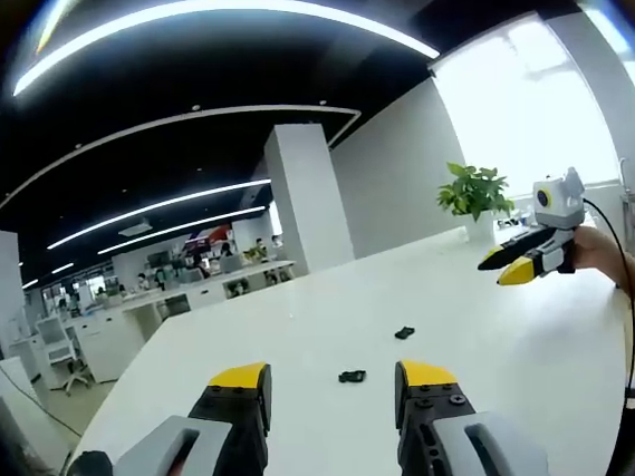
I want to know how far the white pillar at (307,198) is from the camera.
~3.046m
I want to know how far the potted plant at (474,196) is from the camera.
~0.844m
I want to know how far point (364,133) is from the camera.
~3.386m
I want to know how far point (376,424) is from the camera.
~0.161m
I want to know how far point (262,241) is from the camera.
~5.217m
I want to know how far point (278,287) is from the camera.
~1.051m
